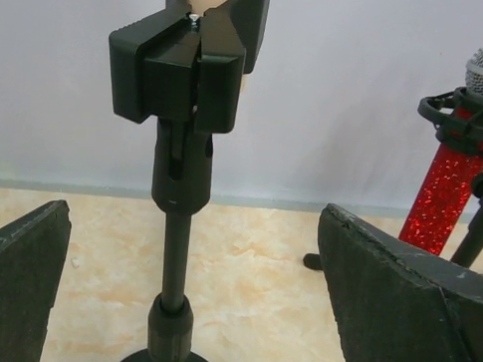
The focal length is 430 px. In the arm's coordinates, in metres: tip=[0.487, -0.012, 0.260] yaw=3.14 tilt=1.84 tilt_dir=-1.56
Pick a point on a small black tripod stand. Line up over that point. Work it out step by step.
Small black tripod stand: pixel (183, 54)
Where the gripper would land: (189, 214)
Gap right in the image ≈ -0.005 m
Gap up in the image ≈ 0.007 m
Image right, in the arm's axes = (cos(yaw), sin(yaw)) = (cos(3.14), sin(3.14)) = (-1.000, 0.002)
Image up, in the arm's axes = (-sin(yaw), cos(yaw)) = (-0.002, -1.000)
Move = gap right · image right + gap up · image up = -0.005 · (-1.000, 0.002) + 0.007 · (-0.002, -1.000) = (0.005, -0.007) m
Goal = tip + move = (0.487, -0.012) + (0.005, -0.007) = (0.492, -0.019) m
Length of the move = √(0.005² + (-0.007)²) = 0.009 m
Already lined up (within 0.02 m)? 0.009 < 0.02, so yes
